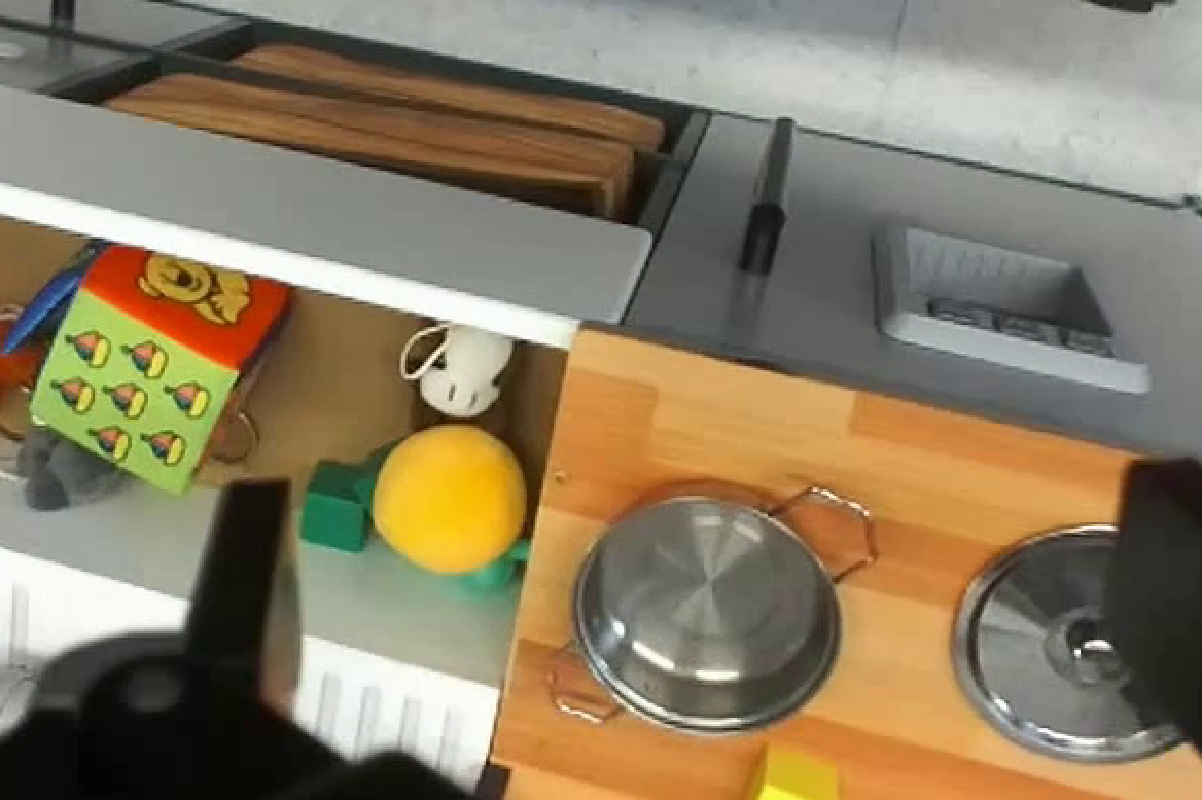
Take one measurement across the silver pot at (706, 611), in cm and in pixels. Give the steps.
Real span ≈ 9.4 cm
Edges: (706, 499), (721, 733)
Span in pixels = sqrt((721 - 706)^2 + (733 - 499)^2) = 234 px
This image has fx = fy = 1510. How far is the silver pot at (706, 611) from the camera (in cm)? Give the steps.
Depth = focal length * real span / span in pixels = 1510 * 9.4 / 234 = 60.7 cm
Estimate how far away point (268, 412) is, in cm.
72.9
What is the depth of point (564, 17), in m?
1.137
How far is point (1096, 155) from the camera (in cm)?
107.7
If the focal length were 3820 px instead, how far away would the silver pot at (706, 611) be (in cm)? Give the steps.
Depth = focal length * real span / span in pixels = 3820 * 9.4 / 234 = 153.5 cm
